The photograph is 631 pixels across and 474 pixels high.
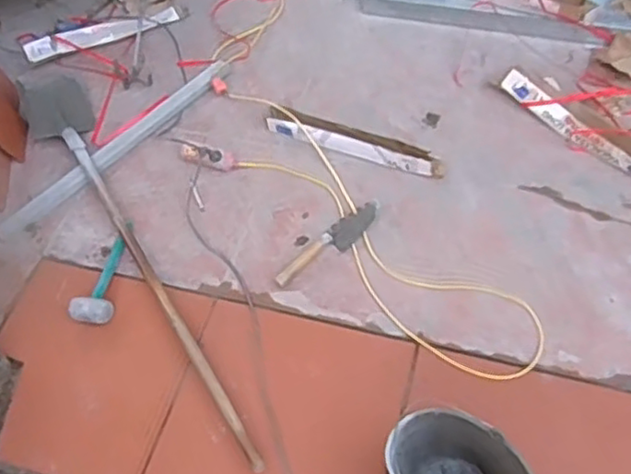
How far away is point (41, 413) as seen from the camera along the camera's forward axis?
5.132 feet

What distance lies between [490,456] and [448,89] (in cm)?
115.7

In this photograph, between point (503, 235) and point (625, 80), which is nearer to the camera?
point (503, 235)

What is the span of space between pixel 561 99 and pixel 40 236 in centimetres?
153.9

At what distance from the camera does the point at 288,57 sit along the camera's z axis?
7.442 feet

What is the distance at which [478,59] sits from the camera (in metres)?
2.102

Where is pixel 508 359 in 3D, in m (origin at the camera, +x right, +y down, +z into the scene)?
(0.447, 0.283, 1.544)

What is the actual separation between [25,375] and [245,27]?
4.437ft

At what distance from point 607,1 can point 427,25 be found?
1.836 ft

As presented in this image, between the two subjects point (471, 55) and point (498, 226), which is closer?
point (498, 226)

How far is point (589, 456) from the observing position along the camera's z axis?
1.438m

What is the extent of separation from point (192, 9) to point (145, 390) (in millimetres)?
1416

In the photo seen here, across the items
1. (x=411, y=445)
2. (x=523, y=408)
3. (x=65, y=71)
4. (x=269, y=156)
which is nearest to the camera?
(x=411, y=445)

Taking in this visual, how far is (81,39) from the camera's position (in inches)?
88.98

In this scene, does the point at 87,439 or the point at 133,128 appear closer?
the point at 87,439

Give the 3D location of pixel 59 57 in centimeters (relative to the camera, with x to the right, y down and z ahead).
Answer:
(-87.0, -60.9, 225.4)

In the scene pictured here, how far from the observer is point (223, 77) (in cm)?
214.6

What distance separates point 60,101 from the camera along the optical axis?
2.033 meters

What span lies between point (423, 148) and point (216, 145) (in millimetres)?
606

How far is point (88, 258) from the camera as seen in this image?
180.8 cm

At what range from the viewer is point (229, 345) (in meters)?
1.576

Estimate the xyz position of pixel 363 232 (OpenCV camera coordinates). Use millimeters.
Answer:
(126, -11, 1741)

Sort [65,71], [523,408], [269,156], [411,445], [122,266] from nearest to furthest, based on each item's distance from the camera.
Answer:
[411,445] < [523,408] < [122,266] < [269,156] < [65,71]
